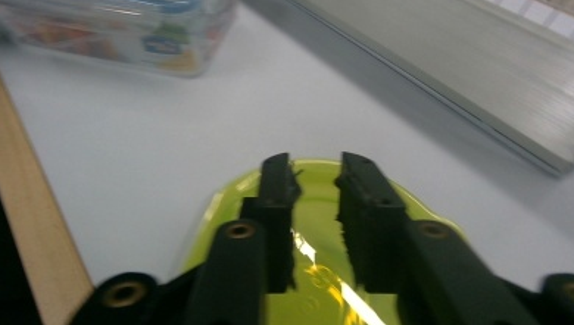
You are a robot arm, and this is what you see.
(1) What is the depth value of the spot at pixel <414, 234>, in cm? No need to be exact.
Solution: 7 centimeters.
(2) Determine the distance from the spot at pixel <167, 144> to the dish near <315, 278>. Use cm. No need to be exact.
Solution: 14 centimeters.
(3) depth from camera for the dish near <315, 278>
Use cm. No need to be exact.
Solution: 17 centimeters.
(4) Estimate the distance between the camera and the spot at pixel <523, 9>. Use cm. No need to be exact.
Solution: 32 centimeters.
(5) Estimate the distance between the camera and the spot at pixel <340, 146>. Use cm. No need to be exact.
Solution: 23 centimeters.
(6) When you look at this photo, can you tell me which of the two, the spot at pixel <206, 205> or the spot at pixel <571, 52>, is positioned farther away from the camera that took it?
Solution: The spot at pixel <571, 52>.
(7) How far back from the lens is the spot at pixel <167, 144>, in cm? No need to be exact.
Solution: 23 centimeters.
